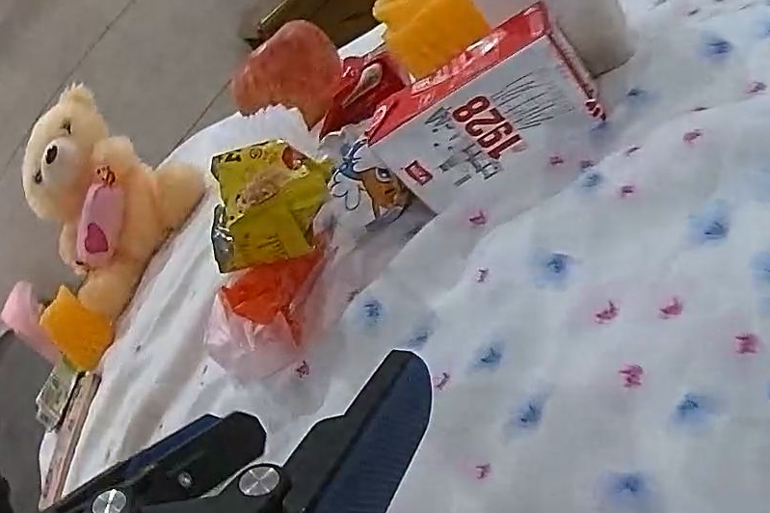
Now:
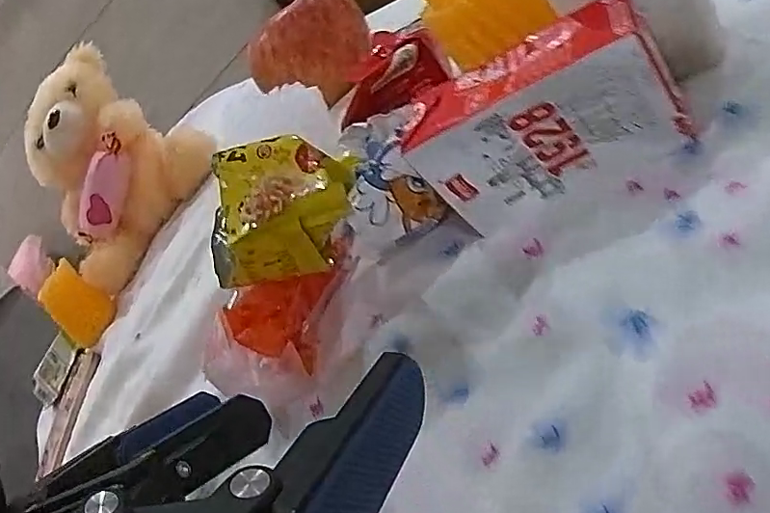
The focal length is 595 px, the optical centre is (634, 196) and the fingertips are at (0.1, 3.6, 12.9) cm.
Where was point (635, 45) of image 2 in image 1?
[548, 44]
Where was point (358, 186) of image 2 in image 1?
[334, 178]
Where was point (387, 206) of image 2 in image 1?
[359, 194]
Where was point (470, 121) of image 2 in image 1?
[422, 114]
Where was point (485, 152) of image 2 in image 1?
[435, 141]
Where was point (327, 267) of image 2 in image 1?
[311, 252]
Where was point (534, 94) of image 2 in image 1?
[472, 90]
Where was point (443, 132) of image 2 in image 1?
[401, 126]
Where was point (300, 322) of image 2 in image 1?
[288, 299]
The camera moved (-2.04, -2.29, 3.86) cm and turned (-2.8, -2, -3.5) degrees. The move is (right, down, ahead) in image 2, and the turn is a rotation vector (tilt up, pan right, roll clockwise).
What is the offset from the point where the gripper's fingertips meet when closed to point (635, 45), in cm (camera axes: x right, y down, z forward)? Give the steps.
Same point in image 1: (548, 44)
Lens distortion: small
Without the rotation = (548, 44) rotated by (2.8, 2, 3.5) degrees = (578, 9)
Disparity in x = 578 - 635 = -57 px
Pixels from centre = 578 - 634 = -56 px
Depth = (focal length × move right - pixels from centre × move ahead) / disparity = (595 × (-2.04) - (-56) × 3.86) / (-57) = (-1213.8 - (-216.16)) / (-57) = -997.64 / (-57) = 17.5 cm
Right of the camera = (x - centre x) × depth / focal length = (635 - 634) × 17.5 / 595 = 0.0 cm
Down from the camera = (y - centre y) × depth / focal length = (45 - 196) × 17.5 / 595 = -4.4 cm
From the fingertips = (right, down, depth) - fingertips = (0.0, -4.4, 17.5) - (0.1, 3.6, 12.9) = (-0.1, -8.0, 4.6) cm
Is that point where the fingertips would close? no
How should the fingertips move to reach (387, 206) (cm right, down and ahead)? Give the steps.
Same point in image 1: (359, 194)
Lens distortion: large, but it mostly cancels out here
Without the rotation = (359, 194) rotated by (2.8, 2, 3.5) degrees = (385, 149)
Disparity in y = 149 - 206 = -57 px
Pixels from centre = 149 - 196 = -47 px
Depth = (focal length × move down - pixels from centre × move ahead) / disparity = (595 × (-2.29) - (-47) × 3.86) / (-57) = (-1362.55 - (-181.42)) / (-57) = -1181.13 / (-57) = 20.7 cm
Right of the camera ≈ -9.1 cm
Down from the camera ≈ 0.4 cm
From the fingertips = (right, down, depth) - fingertips = (-9.1, 0.4, 20.7) - (0.1, 3.6, 12.9) = (-9.2, -3.2, 7.8) cm
Is that point where the fingertips would close? no
